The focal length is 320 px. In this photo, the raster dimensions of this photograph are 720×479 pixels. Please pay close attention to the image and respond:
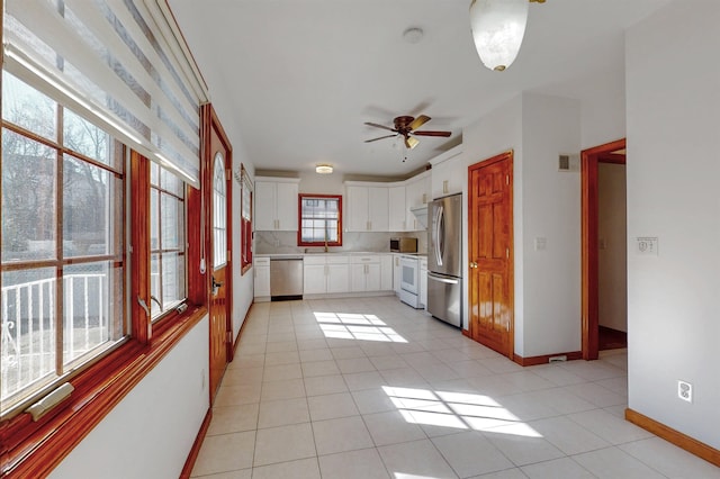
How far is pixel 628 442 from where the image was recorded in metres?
1.93

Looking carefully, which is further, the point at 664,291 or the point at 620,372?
the point at 620,372

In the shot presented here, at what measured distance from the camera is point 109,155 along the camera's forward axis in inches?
45.9

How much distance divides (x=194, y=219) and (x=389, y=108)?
2.34 m

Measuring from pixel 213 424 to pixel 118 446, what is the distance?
1.24 meters

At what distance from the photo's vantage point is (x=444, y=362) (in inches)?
123

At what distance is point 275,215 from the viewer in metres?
6.21

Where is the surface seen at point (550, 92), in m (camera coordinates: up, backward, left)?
(1.42, -3.08, -1.84)

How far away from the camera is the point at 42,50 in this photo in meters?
0.63

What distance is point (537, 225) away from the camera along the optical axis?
3.12 m

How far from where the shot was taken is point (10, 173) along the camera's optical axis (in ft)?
2.36

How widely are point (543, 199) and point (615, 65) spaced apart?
1.19m

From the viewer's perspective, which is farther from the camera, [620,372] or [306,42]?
[620,372]

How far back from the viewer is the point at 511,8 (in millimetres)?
1269

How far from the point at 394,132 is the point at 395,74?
1.26m

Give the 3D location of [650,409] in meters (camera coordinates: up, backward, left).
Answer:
(-1.09, -2.04, -1.86)

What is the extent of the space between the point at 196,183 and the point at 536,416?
267 centimetres

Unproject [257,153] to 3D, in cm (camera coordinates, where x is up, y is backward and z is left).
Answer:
(143, -529, 171)

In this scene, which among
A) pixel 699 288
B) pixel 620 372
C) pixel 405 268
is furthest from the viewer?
pixel 405 268

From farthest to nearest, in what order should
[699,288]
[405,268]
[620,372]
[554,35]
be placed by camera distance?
[405,268], [620,372], [554,35], [699,288]

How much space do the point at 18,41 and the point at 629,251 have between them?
9.91 ft

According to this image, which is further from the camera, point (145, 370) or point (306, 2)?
point (306, 2)

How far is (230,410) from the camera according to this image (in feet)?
7.39
